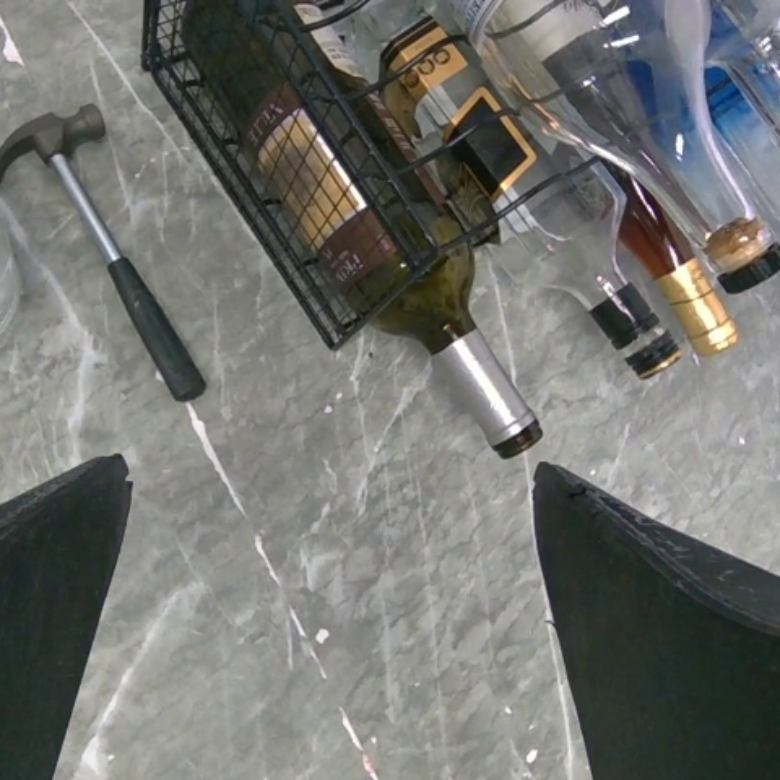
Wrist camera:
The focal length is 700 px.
Switching this landscape shot to portrait by rotating it 90 degrees to the right, is the hammer at (51, 134) above or below the bottle at (309, 171)?
(A) below (B) above
-> B
In a left-right mirrored copy of the photo, which side of the hammer at (51, 134) is the bottle at (309, 171) on, right or left?
(A) left (B) right
-> A
